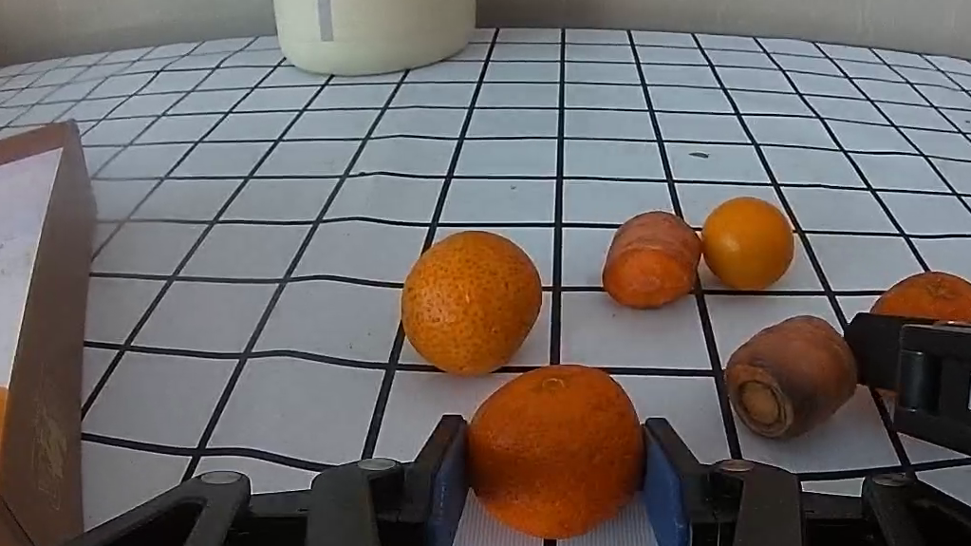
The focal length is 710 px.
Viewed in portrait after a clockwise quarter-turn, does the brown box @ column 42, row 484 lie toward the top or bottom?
Top
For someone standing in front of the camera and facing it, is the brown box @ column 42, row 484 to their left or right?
Right
